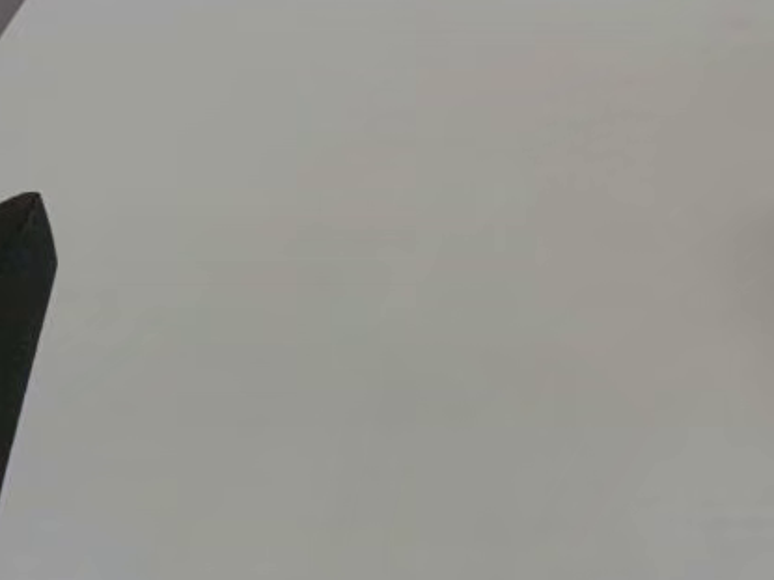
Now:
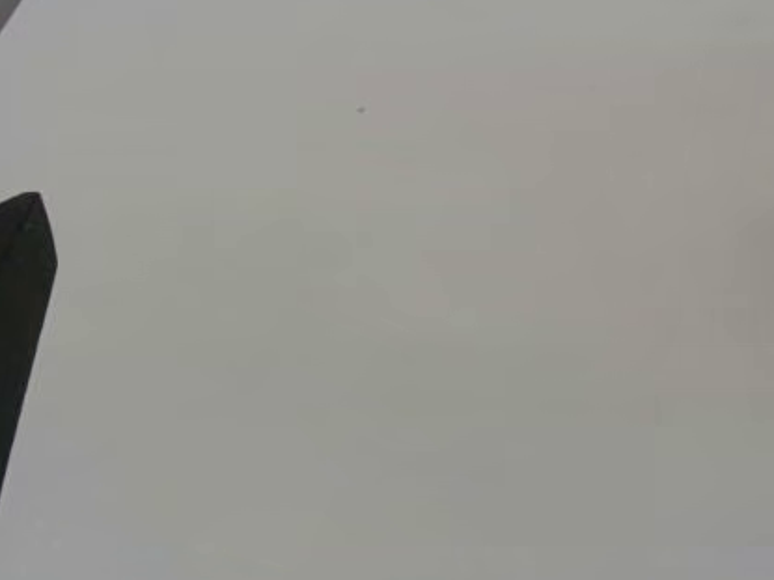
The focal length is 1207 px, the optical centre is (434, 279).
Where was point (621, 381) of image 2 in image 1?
[621, 382]
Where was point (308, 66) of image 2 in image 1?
[308, 68]
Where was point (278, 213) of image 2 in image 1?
[279, 215]
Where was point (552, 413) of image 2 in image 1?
[552, 414]
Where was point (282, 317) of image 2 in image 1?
[283, 319]
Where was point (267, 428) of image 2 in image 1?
[268, 429]
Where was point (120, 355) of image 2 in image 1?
[121, 356]
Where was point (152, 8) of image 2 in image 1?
[152, 11]
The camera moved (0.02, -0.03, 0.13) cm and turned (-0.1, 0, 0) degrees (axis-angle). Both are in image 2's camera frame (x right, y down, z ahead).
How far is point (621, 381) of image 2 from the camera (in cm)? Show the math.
Same point in image 1: (621, 382)
Lens distortion: small
With the camera's turn undone = (621, 382) rotated by (0.1, 0, 0) degrees = (621, 380)
Disparity in y = 380 - 381 = -1 px, too small to triangulate
Estimated depth ~ 40.9 cm
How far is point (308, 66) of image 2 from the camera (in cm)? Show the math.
Same point in image 1: (308, 68)
Lens distortion: small
With the camera's turn undone = (308, 68) rotated by (0.1, 0, 0) degrees = (308, 66)
Disparity in x = 308 - 308 = 0 px, too small to triangulate
Estimated depth ~ 57.1 cm
